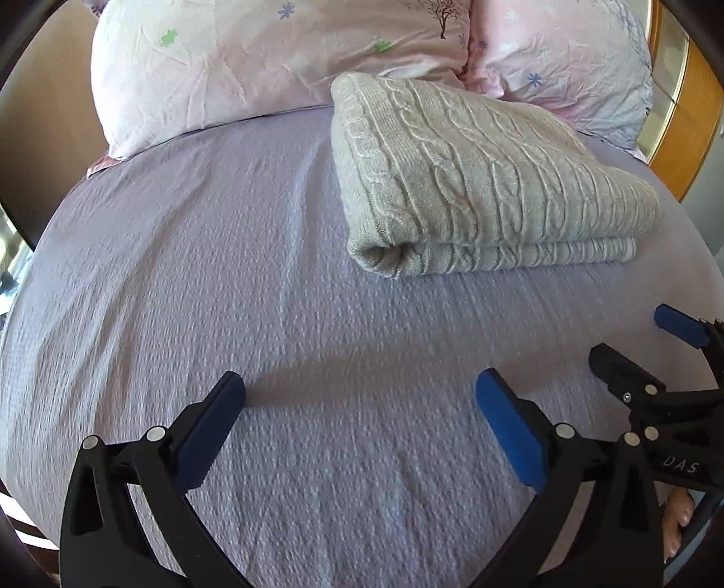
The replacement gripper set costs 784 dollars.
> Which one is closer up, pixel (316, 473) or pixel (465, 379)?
Pixel (316, 473).
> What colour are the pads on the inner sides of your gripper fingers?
The pads on my gripper fingers are blue.
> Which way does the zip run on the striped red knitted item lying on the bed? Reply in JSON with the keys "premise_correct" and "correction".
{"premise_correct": false, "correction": "The knitted item on the bed is a plain light grey-beige with a cable pattern, not striped red, and no zip is visible on it."}
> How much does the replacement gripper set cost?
The replacement gripper set costs 784 dollars.
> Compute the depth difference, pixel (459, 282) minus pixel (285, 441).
About 48 millimetres.
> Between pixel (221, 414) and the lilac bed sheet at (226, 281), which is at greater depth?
The lilac bed sheet at (226, 281).
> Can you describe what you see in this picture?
A folded cable-knit item lies on a bed in front of patterned pillows, with black gripper jaws in the foreground and part of another gripper and some fingertips at the right edge.
